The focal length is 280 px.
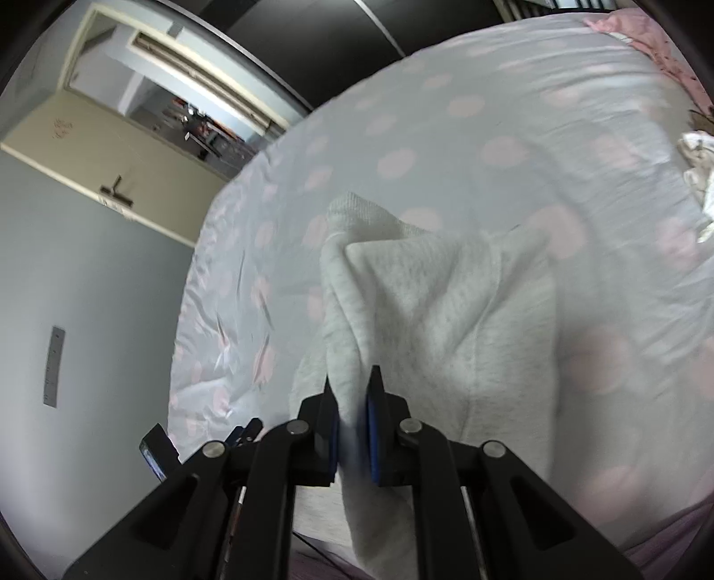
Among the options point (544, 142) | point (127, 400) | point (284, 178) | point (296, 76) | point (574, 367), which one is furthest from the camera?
point (296, 76)

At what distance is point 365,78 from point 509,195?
1607mm

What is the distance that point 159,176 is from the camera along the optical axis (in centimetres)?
136.8

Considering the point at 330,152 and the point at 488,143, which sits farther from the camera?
the point at 330,152

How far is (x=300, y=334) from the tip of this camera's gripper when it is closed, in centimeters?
31.1

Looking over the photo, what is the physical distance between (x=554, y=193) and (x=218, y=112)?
3247mm

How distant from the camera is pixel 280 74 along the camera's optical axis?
1237 millimetres

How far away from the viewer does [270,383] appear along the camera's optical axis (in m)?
0.44

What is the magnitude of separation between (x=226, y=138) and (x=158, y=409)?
12.037ft

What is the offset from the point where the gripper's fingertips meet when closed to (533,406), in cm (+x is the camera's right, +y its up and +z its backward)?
(16.2, -5.9, -6.7)

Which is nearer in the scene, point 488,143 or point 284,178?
point 488,143

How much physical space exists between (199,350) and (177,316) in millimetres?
1093

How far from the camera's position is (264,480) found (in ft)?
0.18

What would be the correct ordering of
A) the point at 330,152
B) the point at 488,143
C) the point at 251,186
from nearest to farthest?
1. the point at 488,143
2. the point at 330,152
3. the point at 251,186

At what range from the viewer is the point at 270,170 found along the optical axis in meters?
0.74

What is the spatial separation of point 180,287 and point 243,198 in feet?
3.60

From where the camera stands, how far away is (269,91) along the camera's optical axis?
1.30 m

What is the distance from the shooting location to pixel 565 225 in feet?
0.78

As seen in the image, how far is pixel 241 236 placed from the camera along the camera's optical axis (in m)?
0.69

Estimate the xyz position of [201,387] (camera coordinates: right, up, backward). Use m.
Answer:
(-0.386, -0.219, -0.597)

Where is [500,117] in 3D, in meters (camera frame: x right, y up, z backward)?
(0.240, 0.300, -0.325)

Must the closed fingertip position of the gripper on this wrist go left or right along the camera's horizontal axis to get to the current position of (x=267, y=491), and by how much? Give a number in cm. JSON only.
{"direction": "left", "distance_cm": 2.1}

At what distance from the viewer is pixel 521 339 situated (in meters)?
0.21

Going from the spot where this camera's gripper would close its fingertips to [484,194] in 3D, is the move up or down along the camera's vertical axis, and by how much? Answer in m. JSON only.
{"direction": "up", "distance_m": 0.177}

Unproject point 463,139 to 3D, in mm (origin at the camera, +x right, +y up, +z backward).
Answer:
(176, 257, -356)

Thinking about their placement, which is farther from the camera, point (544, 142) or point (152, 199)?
point (152, 199)

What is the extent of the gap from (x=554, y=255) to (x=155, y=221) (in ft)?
6.03
